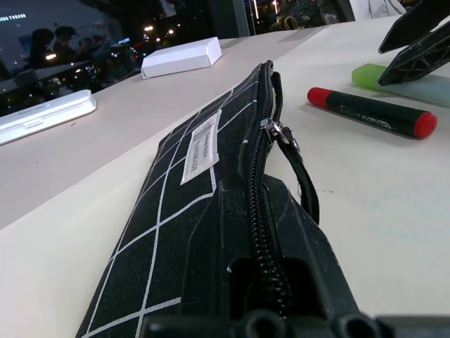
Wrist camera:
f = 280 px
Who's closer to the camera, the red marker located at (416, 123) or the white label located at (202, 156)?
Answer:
the white label
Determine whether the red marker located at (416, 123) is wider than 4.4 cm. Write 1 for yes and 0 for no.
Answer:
0
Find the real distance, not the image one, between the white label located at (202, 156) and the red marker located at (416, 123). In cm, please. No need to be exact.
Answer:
15 cm
